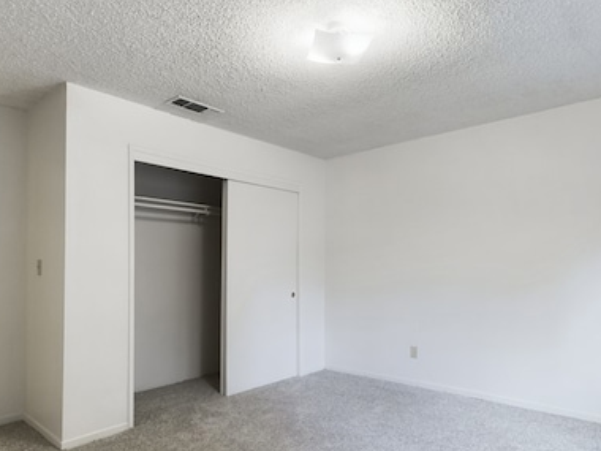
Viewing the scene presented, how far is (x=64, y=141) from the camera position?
9.89ft

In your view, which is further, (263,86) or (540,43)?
(263,86)

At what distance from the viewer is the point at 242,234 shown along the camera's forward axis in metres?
4.04

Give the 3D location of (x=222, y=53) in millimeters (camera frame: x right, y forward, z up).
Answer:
(-424, 2579, 948)

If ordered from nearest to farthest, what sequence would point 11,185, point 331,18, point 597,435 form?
point 331,18
point 597,435
point 11,185

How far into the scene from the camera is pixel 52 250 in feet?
10.1

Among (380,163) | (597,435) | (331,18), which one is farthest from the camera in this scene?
(380,163)

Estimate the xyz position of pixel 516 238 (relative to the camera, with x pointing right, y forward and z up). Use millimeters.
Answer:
(1780, 3407, -116)

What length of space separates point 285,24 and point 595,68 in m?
1.92

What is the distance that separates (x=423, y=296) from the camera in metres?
3.93

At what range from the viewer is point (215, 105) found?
11.1 ft

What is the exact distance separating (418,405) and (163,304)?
2.60 meters

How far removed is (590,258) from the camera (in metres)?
3.00

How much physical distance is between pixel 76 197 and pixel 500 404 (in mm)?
3539

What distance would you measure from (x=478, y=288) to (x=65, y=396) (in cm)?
320

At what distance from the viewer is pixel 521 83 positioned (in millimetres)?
2846

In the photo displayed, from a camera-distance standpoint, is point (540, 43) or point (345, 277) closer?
point (540, 43)

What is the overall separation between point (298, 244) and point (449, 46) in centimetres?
258

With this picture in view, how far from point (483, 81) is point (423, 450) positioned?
2.40 m

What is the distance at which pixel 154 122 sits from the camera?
135 inches

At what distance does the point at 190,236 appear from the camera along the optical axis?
4.60 m

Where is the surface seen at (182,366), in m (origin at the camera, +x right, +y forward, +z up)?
(-1.19, 4.38, -1.46)

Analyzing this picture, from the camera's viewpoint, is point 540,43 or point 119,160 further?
point 119,160
